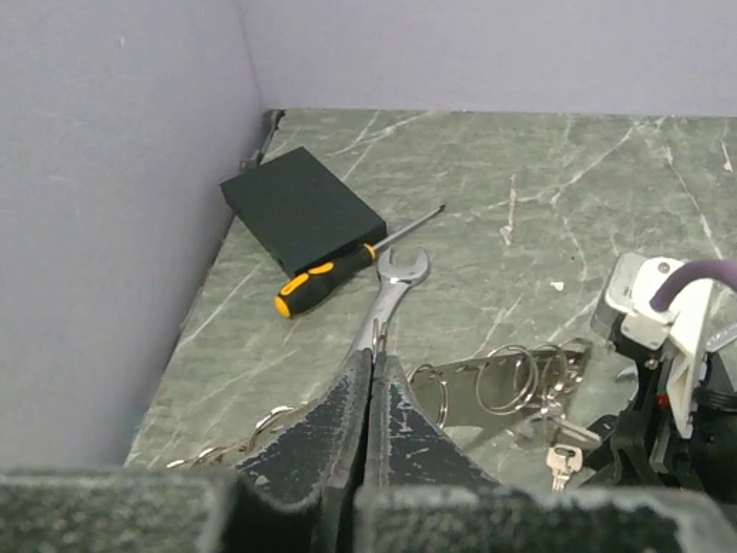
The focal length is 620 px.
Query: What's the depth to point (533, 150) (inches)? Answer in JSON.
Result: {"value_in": 26.3}
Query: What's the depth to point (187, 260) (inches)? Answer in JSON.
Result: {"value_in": 24.0}
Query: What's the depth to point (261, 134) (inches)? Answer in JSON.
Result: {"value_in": 30.5}
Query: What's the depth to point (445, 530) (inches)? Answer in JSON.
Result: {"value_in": 1.3}
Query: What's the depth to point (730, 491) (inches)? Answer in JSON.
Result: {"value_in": 11.1}
